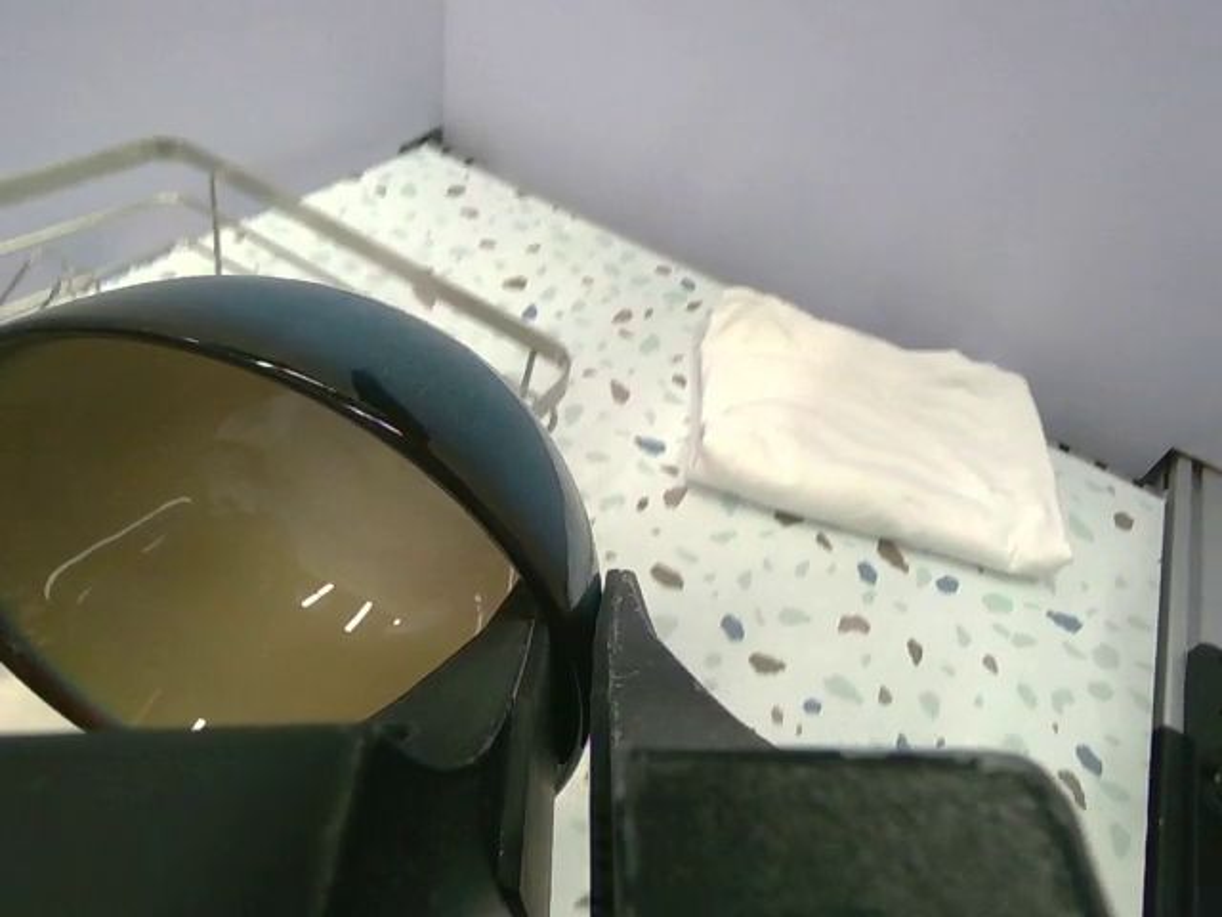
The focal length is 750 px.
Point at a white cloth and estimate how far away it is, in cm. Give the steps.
Position in the image: (842, 428)
Endpoints: (701, 381), (1053, 486)
Size in the image = √((1053 − 701)² + (486 − 381)²) = 367 px
Actual size ≈ 24.4 cm
Distance = focal length × actual size ÷ size in the image = 750 × 24.4 ÷ 367 = 49.9 cm
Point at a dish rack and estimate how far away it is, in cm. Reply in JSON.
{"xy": [277, 234], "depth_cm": 58.2}
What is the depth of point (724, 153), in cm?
62.6
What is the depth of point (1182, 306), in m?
0.516
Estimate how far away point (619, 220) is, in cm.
71.6
